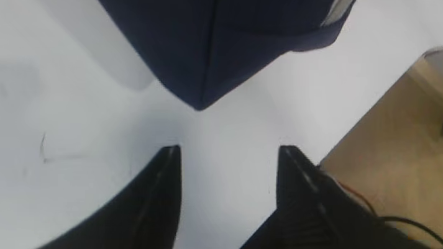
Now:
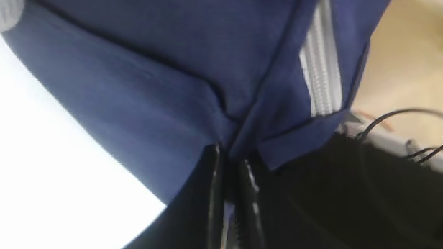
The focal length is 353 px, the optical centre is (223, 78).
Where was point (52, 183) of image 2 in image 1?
out of view
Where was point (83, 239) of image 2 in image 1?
out of view
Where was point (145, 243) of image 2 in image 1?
on the gripper
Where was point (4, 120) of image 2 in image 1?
out of view
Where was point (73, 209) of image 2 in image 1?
out of view
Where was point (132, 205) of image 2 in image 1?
out of view
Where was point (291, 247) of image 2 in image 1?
on the gripper
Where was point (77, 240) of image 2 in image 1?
out of view
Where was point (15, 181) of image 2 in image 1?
out of view
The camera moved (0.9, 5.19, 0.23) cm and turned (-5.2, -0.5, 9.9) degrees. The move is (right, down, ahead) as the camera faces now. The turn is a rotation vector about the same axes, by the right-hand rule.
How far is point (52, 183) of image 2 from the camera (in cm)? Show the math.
Match in image 1: out of view, so can't triangulate
Estimated depth ≈ 23.6 cm
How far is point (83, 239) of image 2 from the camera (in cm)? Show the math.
Match in image 1: out of view, so can't triangulate
Estimated depth ≈ 23.1 cm
